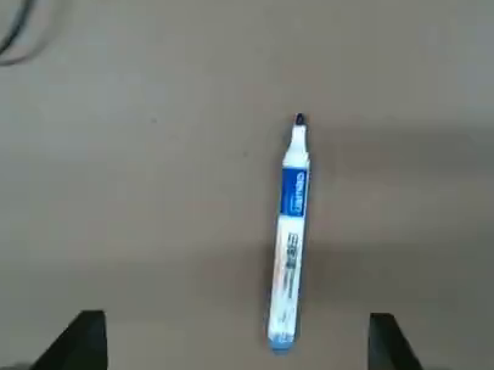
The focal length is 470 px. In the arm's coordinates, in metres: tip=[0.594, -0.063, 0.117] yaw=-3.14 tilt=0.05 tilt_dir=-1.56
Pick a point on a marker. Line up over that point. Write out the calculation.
Marker: at (287, 236)
Where the gripper would land: (254, 239)
Gap right in the image: about 0.020 m
Gap up in the image: about 0.004 m
Image right, in the arm's axes = (cos(yaw), sin(yaw)) = (cos(-3.14), sin(-3.14)) = (-1.000, -0.002)
Image up, in the arm's axes = (-sin(yaw), cos(yaw)) = (0.002, -1.000)
Move = gap right * image right + gap up * image up = 0.020 * (-1.000, -0.002) + 0.004 * (0.002, -1.000) = (-0.020, -0.004) m
Goal = tip + move = (0.594, -0.063) + (-0.020, -0.004) = (0.574, -0.067) m
Length of the move = sqrt((-0.020)^2 + (-0.004)^2) = 0.02040 m
Already lined up (within 0.02 m)? 0.02040 >= 0.02, so no
